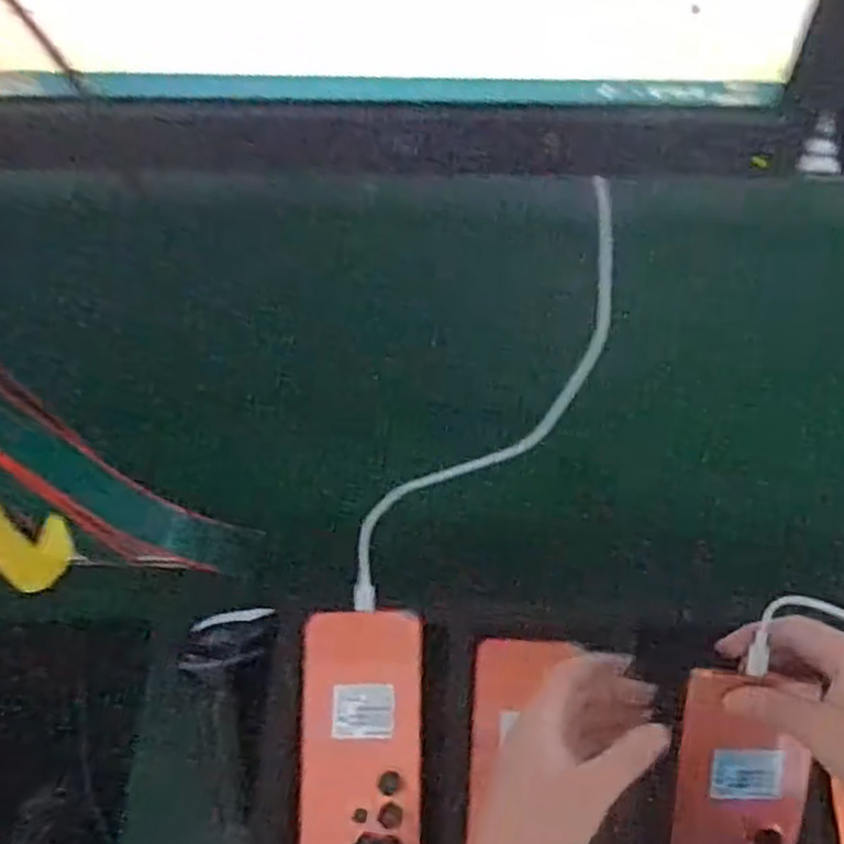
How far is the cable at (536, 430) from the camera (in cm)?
49.4
